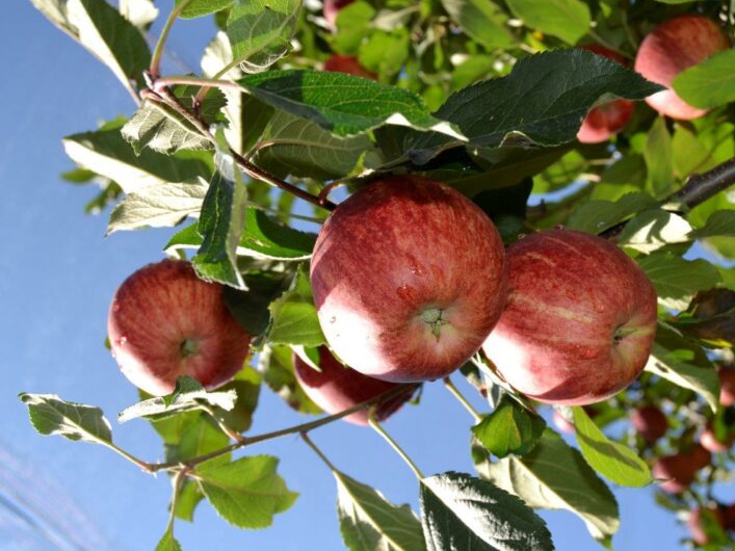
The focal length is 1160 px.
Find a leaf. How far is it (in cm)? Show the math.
Pixel: (342, 101)
Endpoints: (238, 82), (456, 134)
Size in pixels = sqrt((456 - 238)^2 + (134 - 82)^2) = 224 px
Physical size: about 7.2 cm
Distance from the camera = focal length * physical size / size in pixels = 1160 * 7.2 / 224 = 37.3 cm
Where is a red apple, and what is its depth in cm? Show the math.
Pixel: (409, 280)
Endpoints: (394, 379), (421, 178)
Size in pixels = sqrt((421 - 394)^2 + (379 - 178)^2) = 203 px
Physical size: about 7.5 cm
Distance from the camera = focal length * physical size / size in pixels = 1160 * 7.5 / 203 = 42.9 cm
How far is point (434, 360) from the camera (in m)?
0.43
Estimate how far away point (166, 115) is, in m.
0.41
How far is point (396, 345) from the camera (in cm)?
42.4
